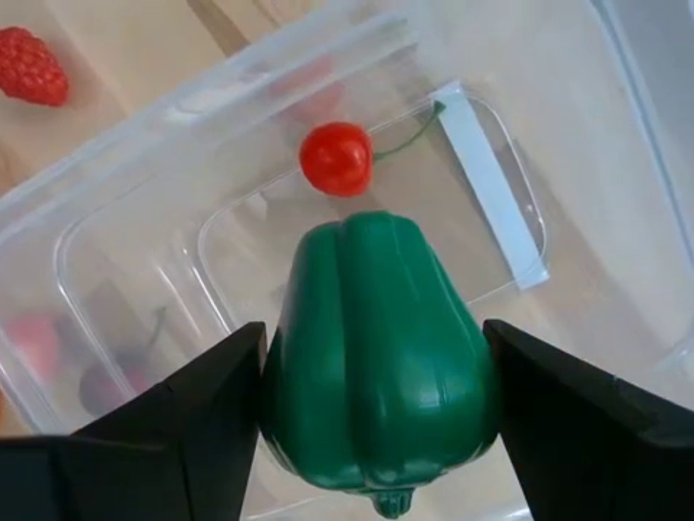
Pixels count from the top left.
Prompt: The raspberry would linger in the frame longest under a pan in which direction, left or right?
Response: Left.

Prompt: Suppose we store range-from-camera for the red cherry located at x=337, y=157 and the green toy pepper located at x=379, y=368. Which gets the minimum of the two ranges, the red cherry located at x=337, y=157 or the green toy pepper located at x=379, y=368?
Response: The green toy pepper.

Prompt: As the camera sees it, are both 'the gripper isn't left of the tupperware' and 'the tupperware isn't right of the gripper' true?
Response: No.

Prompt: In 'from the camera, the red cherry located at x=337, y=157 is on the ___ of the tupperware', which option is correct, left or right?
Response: Left.

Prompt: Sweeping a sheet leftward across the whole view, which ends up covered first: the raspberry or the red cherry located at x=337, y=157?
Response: The red cherry.

